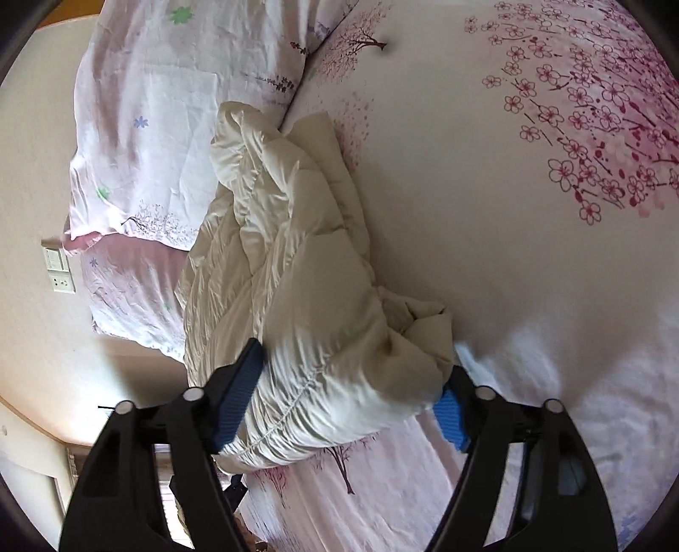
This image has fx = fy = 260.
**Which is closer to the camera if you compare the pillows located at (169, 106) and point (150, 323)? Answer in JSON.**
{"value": "pillows located at (169, 106)"}

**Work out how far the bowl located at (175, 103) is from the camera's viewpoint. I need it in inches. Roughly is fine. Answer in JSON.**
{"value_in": null}

